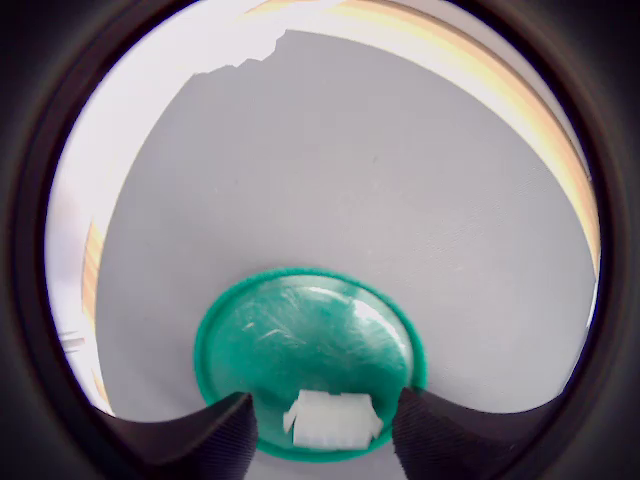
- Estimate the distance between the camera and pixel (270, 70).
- 99mm.
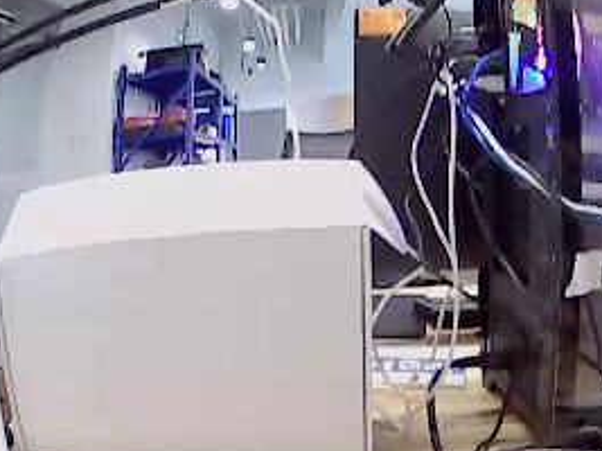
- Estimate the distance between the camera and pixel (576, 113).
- 436mm.
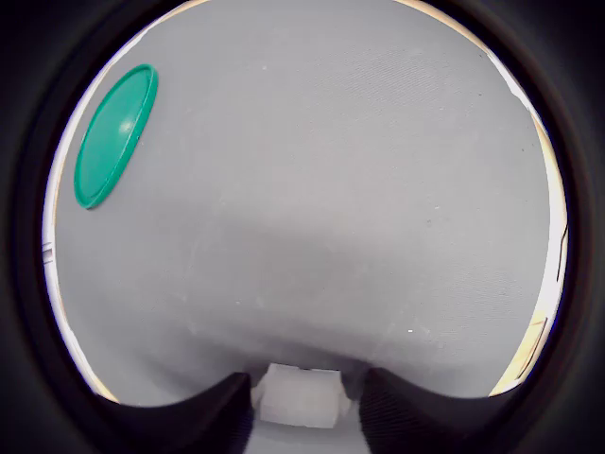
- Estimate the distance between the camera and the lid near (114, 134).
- 78mm.
